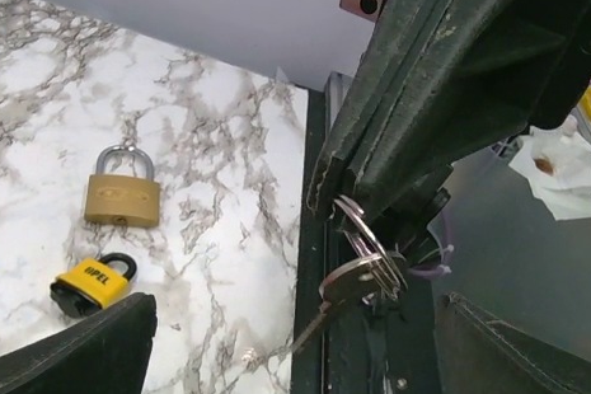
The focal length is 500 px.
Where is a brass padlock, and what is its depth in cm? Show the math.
Location: (117, 200)
Edges: (89, 181), (159, 189)
Span in pixels = √((159 − 89)² + (189 − 181)²) = 70 px
Physical span ≈ 6.5 cm
Depth = focal length × physical span ÷ span in pixels = 500 × 6.5 ÷ 70 = 46.4 cm
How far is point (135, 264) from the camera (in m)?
0.444
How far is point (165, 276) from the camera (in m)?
0.463
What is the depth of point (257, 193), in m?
0.568
